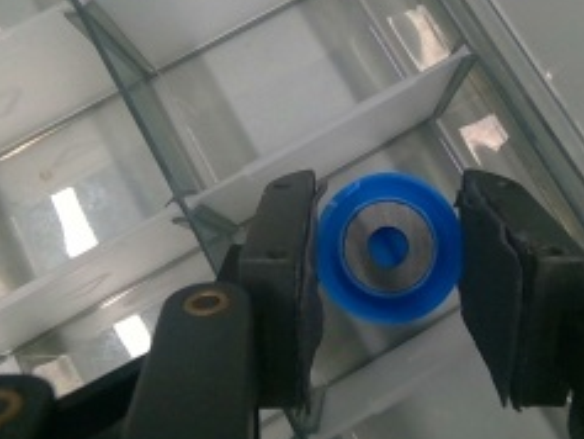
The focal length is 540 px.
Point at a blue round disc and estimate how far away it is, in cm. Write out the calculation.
Position in the image: (388, 299)
Endpoints: (388, 173), (388, 324)
Span in pixels = 324 - 173 = 151 px
True span ≈ 2.5 cm
Depth = focal length · true span / span in pixels = 540 · 2.5 / 151 = 8.9 cm
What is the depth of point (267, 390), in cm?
7.0
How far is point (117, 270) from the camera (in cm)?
11.6
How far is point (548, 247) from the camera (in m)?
0.071
